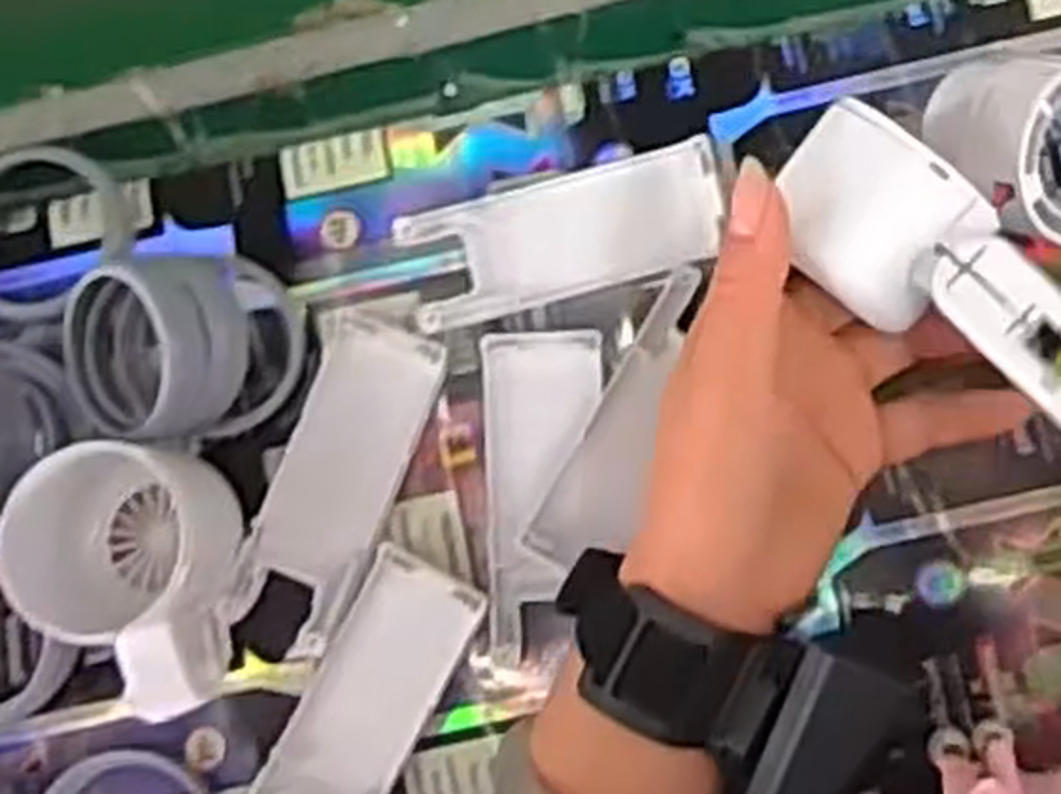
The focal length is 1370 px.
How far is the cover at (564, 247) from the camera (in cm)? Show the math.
Edge pixels: (402, 243), (722, 159)
Real size ≈ 10.9 cm
Size in pixels = √((722 - 402)² + (243 - 159)²) = 331 px
Distance from the camera = focal length · real size / size in pixels = 1370 · 10.9 / 331 = 45.1 cm
